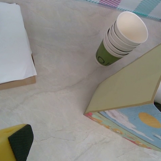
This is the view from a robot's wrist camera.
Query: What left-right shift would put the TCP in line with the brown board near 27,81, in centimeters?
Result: Should be 16.7 centimeters to the left.
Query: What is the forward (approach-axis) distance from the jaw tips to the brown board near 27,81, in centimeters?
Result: Roughly 21.6 centimeters ahead of the tips.
